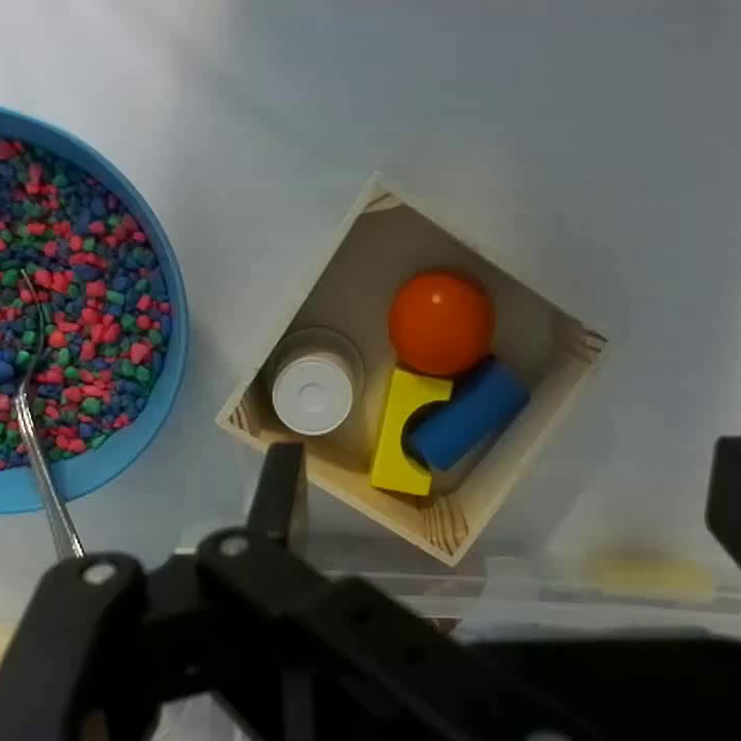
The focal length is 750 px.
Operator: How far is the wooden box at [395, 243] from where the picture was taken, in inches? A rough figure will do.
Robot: Around 15 inches.
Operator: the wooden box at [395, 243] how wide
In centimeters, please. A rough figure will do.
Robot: Approximately 14 centimeters.
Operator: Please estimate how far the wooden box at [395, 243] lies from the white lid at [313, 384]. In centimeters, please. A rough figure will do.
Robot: Around 8 centimeters, point to point.
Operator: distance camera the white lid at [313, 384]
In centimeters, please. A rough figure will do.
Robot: 36 centimeters from the camera.
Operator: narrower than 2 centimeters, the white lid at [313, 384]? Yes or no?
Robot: No
